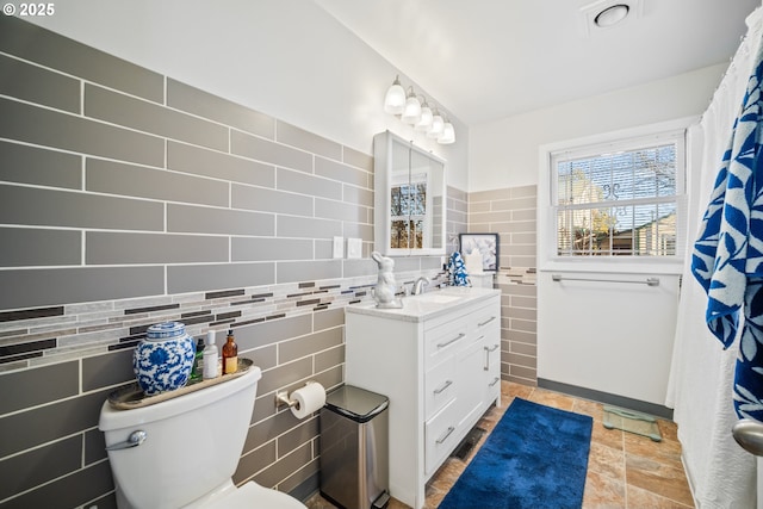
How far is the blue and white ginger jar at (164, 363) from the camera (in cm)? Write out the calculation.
Edges: (164, 322), (164, 392)
Real span ≈ 20.2 cm
Span in pixels = 392 - 322 = 70 px
Focal length ≈ 310 px
Distance from the camera = focal length * real span / span in pixels = 310 * 20.2 / 70 = 89.5 cm
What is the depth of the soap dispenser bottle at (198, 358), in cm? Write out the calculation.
Edges: (199, 337), (196, 378)
Real span ≈ 14.1 cm
Span in pixels = sqrt((199 - 196)^2 + (378 - 337)^2) = 41 px
Distance from the camera = focal length * real span / span in pixels = 310 * 14.1 / 41 = 106.6 cm
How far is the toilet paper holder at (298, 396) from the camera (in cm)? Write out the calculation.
Edges: (275, 398), (320, 398)
Real span ≈ 20.2 cm
Span in pixels = 320 - 275 = 45 px
Distance from the camera = focal length * real span / span in pixels = 310 * 20.2 / 45 = 139.2 cm
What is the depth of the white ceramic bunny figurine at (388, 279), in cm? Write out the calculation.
Edges: (377, 251), (387, 308)
Real span ≈ 31.0 cm
Span in pixels = sqrt((387 - 377)^2 + (308 - 251)^2) = 58 px
Distance from the camera = focal length * real span / span in pixels = 310 * 31.0 / 58 = 165.7 cm
